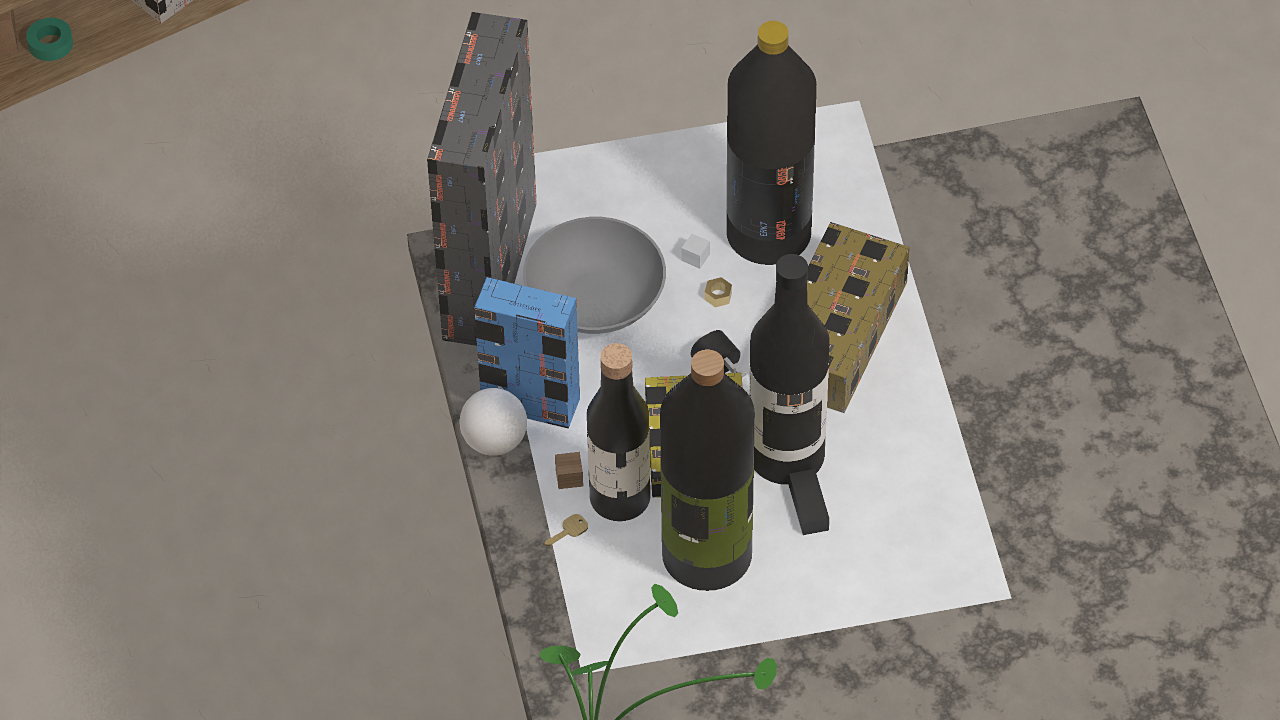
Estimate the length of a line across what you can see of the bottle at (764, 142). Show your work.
True size ≈ 8.7 cm
Edges: (727, 142), (814, 143)
Size in pixels = √((814 - 727)² + (143 - 142)²) = 87 px
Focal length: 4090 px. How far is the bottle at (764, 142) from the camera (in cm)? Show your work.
Distance from the camera = focal length × true size / size in pixels = 4090 × 8.7 / 87 = 409.0 cm
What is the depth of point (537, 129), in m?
5.261
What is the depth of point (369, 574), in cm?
485.4
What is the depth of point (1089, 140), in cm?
429.0
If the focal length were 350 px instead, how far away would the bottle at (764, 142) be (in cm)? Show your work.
Distance from the camera = focal length × true size / size in pixels = 350 × 8.7 / 87 = 35.0 cm
